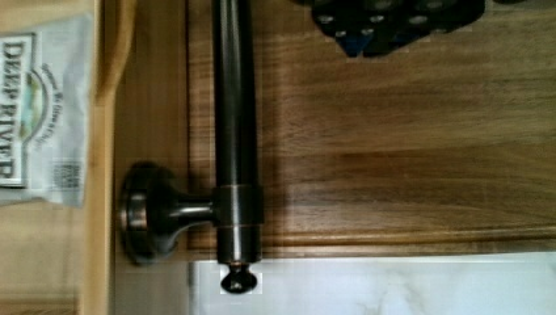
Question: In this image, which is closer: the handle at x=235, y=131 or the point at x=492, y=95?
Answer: The handle at x=235, y=131

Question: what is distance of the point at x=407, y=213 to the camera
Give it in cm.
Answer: About 24.2 cm

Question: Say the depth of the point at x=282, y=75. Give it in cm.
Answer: About 27.0 cm

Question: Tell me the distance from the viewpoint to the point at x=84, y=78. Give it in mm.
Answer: About 256 mm

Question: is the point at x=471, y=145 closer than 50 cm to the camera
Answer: Yes

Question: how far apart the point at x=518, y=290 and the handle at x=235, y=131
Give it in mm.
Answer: About 188 mm

